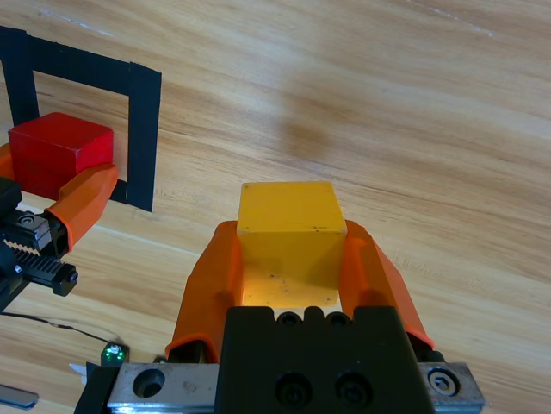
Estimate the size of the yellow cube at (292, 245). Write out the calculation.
Physical size ≈ 5.5 cm
Edge pixels: (292, 182), (292, 306)
Apparent size = 306 − 182 = 124 px
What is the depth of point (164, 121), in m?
0.215
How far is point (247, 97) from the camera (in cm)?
20.1
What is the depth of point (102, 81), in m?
0.206
